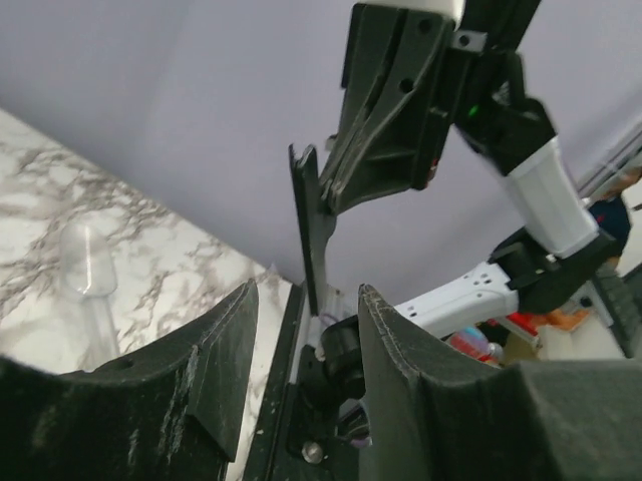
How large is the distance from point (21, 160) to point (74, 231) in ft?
0.613

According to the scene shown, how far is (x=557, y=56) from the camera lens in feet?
1.971

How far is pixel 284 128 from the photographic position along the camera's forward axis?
2.301 ft

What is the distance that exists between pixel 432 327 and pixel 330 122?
1.295ft

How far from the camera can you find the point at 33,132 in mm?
671

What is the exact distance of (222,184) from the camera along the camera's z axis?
758 millimetres

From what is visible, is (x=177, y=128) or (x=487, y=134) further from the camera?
(x=177, y=128)

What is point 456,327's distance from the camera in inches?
19.60

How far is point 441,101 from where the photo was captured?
243 mm

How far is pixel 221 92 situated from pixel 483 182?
0.493 metres

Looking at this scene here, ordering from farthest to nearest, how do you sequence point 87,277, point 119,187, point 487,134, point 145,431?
point 119,187, point 87,277, point 487,134, point 145,431

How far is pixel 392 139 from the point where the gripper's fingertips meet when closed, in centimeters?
13.1

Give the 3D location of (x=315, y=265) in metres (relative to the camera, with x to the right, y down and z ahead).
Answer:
(-0.004, 0.010, 0.197)

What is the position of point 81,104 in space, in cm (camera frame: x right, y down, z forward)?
(-43.9, -25.5, 70.5)

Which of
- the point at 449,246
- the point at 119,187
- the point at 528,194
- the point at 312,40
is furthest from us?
the point at 449,246

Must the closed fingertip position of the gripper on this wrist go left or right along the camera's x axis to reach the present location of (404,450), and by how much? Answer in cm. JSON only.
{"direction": "right", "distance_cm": 2.1}

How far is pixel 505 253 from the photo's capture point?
0.502 m

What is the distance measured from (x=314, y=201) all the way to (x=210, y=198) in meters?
0.635

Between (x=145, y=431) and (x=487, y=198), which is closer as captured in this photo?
(x=145, y=431)

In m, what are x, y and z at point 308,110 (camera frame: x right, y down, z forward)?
(-0.027, -0.235, 0.683)

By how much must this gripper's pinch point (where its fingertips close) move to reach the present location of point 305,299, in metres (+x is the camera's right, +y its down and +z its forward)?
(-0.030, 0.088, 0.632)

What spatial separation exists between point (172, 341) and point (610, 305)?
2.222 ft

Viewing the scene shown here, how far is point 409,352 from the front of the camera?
85mm

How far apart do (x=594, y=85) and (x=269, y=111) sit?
530 mm

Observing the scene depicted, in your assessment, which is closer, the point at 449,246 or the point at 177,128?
the point at 177,128

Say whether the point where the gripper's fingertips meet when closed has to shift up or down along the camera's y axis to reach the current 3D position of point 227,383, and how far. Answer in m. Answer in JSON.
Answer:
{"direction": "down", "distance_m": 0.019}

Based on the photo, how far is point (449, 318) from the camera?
488 mm
